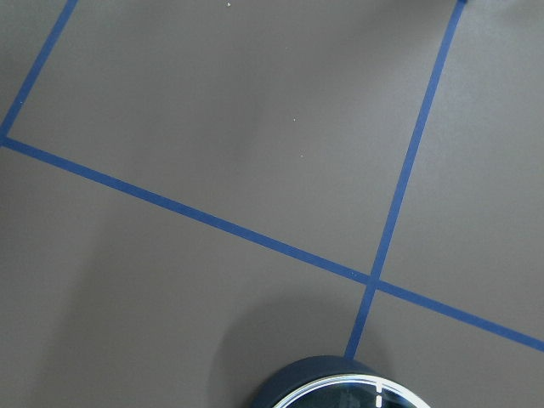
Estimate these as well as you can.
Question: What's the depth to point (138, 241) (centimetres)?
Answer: 38.8 cm

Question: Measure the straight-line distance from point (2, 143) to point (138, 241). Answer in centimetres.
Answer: 17.0 cm

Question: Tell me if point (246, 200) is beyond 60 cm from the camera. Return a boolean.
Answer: false

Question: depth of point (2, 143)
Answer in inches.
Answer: 15.4 in

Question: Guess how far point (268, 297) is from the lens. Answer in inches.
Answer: 15.3 in

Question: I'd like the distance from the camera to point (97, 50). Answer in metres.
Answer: 0.414 m

